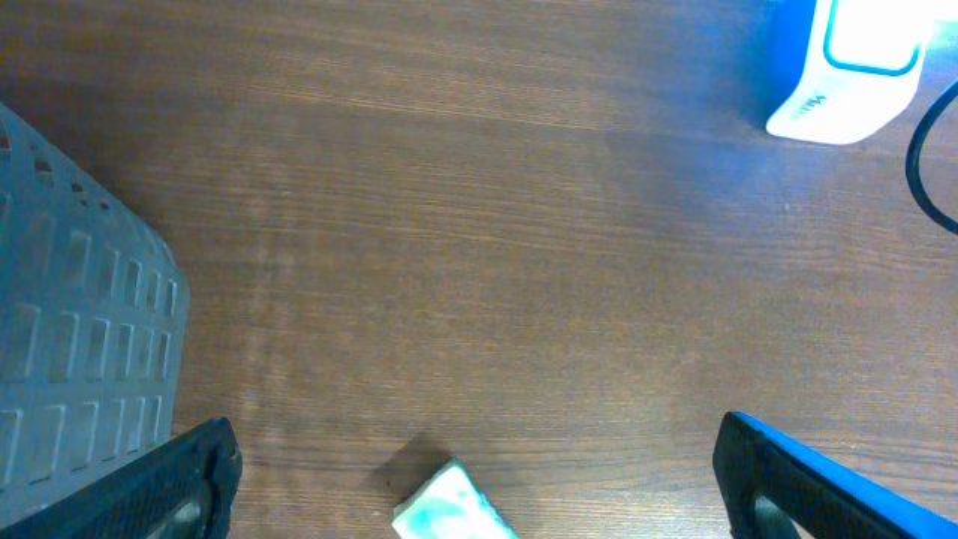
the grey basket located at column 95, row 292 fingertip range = 21.0cm.
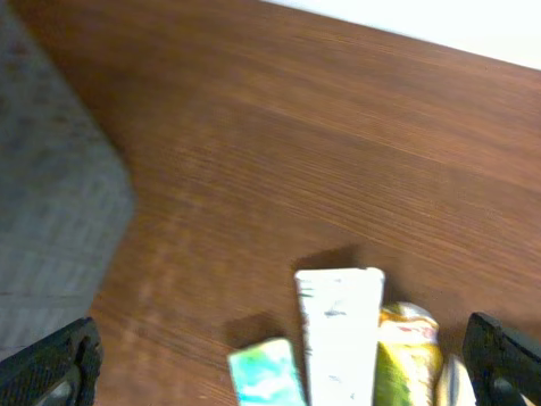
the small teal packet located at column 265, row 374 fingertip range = 24.1cm.
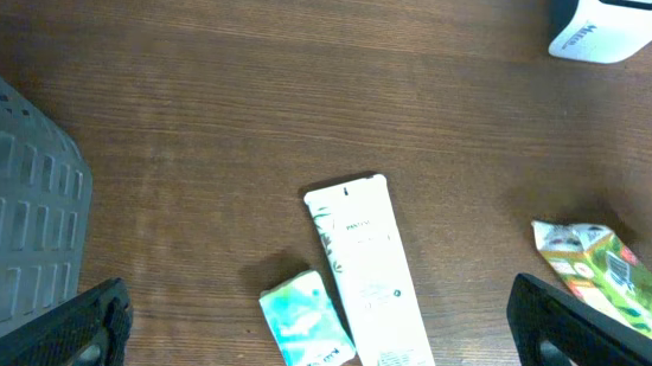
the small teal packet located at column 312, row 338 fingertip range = 23.3cm.
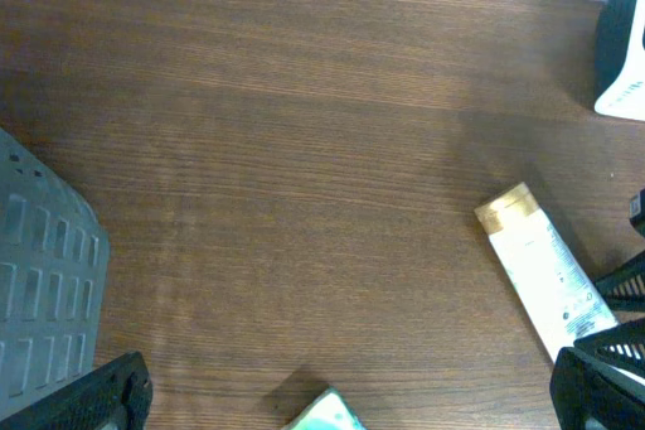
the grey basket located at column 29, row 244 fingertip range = 21.0cm.
